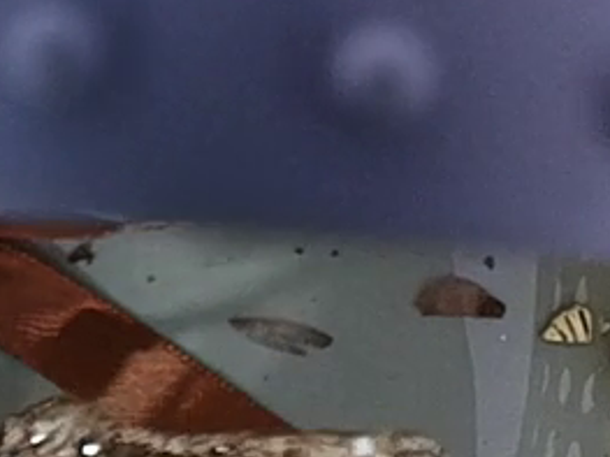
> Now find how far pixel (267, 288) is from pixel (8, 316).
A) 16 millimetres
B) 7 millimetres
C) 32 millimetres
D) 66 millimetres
C
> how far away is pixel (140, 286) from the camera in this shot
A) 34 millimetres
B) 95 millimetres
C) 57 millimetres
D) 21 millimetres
B
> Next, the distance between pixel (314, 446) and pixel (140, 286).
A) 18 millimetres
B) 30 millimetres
B
